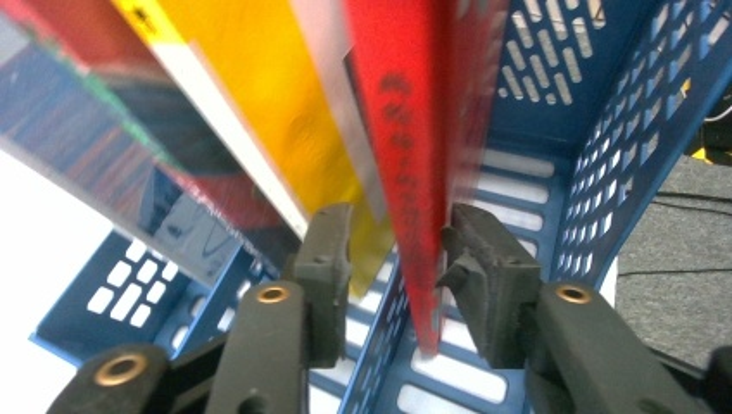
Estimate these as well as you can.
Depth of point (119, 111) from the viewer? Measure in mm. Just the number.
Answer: 107
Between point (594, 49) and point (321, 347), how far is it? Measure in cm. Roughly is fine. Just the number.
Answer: 23
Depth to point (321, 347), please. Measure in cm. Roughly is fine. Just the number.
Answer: 8
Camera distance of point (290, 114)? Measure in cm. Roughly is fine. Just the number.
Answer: 14
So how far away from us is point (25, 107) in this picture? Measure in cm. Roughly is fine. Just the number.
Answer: 14
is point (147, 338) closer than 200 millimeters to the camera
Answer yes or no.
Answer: no
